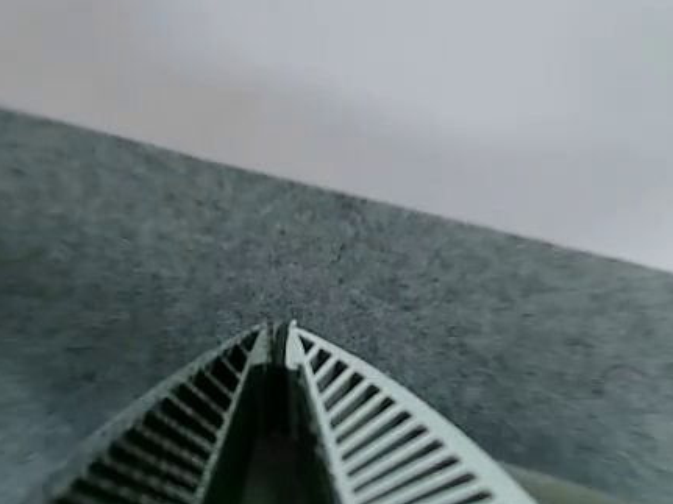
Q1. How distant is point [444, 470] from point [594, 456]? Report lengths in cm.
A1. 30 cm

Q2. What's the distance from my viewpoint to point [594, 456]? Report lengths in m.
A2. 0.36 m

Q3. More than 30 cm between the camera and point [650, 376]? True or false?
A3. true

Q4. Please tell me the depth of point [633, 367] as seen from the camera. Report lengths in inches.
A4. 15 in

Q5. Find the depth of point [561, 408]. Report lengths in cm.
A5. 36 cm

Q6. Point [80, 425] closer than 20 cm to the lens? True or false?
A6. false

